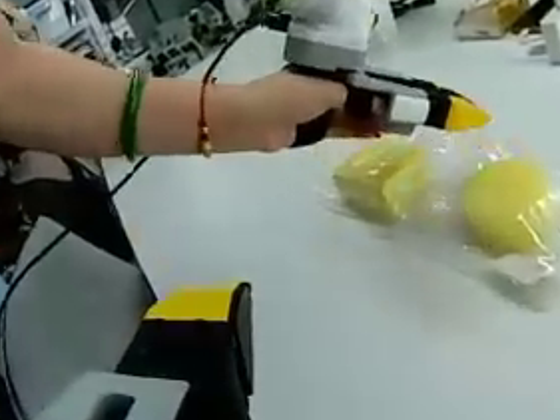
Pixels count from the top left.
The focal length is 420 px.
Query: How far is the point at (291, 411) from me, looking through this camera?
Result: 310 millimetres.
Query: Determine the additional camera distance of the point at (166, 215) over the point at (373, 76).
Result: 370 millimetres.
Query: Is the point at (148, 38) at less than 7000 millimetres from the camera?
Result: Yes.
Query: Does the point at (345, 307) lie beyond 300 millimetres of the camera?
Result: Yes.
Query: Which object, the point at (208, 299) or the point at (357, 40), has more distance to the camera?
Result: The point at (357, 40).
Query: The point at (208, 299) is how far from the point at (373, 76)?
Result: 286 millimetres.
